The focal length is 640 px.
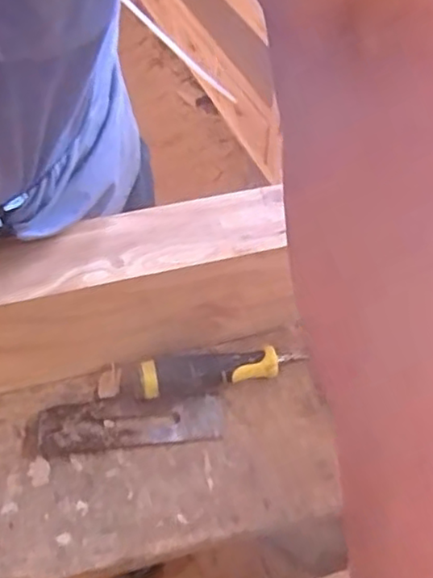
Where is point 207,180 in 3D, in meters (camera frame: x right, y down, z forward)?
(-0.028, -0.336, 1.975)

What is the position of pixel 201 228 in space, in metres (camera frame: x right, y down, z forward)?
(-0.013, -0.053, 0.560)

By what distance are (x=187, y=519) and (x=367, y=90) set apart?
15.59 inches

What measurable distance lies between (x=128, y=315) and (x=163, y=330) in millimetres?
47

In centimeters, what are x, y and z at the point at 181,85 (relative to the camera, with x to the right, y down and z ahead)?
(-12.3, -70.7, 219.7)

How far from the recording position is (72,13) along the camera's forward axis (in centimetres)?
26.5

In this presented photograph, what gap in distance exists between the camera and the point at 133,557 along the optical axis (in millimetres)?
495

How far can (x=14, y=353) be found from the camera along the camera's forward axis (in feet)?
1.724

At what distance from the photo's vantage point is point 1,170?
37.1 cm

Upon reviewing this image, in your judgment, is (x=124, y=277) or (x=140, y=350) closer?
(x=124, y=277)

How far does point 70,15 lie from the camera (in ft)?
0.871

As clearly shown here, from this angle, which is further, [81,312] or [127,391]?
[127,391]

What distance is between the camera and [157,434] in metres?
0.556

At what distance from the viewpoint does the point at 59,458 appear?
0.539 meters

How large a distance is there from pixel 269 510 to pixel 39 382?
0.737ft

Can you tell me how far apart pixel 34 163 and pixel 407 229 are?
0.253 meters

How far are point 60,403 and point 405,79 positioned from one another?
0.451 m

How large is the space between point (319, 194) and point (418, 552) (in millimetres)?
125

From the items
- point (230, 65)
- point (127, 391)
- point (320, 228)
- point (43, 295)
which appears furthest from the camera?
point (230, 65)

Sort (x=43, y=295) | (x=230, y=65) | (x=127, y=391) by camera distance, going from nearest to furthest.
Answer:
(x=43, y=295) < (x=127, y=391) < (x=230, y=65)

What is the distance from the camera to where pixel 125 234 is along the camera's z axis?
55.1 cm

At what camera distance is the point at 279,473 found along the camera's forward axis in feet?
1.796

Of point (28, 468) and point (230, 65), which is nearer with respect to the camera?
point (28, 468)
